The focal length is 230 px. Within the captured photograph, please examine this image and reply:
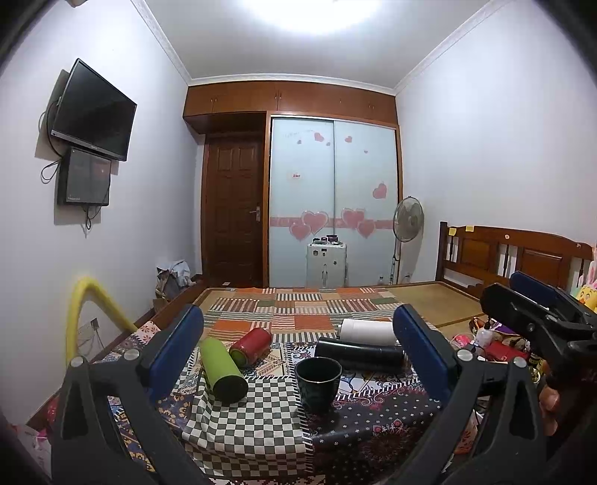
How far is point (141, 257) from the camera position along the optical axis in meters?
1.576

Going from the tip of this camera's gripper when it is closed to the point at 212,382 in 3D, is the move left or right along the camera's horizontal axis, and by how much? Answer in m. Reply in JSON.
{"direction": "left", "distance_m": 0.147}

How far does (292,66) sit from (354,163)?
4.332ft

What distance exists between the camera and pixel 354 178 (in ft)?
7.933

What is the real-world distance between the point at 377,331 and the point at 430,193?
1912 millimetres

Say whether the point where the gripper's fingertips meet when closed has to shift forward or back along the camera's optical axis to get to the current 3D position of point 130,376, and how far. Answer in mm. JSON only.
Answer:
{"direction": "back", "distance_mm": 78}

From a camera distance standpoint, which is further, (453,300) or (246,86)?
(246,86)

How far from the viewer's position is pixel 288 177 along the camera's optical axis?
2.384 m

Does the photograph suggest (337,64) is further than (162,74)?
Yes

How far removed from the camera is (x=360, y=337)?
18.67 inches

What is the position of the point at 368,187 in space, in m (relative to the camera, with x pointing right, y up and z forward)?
(0.777, 0.586, 2.437)

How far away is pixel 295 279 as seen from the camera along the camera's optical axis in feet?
8.142

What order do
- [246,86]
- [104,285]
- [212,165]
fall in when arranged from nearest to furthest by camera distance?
1. [104,285]
2. [246,86]
3. [212,165]

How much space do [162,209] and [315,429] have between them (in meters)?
2.262

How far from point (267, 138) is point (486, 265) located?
233.0 cm

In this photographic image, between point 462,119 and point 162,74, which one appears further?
point 162,74

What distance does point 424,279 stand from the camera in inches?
79.75

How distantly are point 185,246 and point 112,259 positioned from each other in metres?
1.449

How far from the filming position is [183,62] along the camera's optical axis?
164.9 centimetres

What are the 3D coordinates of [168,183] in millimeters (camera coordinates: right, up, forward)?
(-1355, 588, 2054)

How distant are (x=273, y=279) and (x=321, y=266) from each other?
640 mm

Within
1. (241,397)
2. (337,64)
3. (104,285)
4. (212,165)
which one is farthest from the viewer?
(212,165)

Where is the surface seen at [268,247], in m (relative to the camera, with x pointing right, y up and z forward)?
(-0.327, -0.072, 2.437)

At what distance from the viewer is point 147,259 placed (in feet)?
5.528

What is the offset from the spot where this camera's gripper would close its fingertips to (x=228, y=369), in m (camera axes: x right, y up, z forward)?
(-0.124, -0.192, 0.215)

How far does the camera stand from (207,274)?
3.012 meters

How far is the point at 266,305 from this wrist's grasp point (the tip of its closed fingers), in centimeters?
124.3
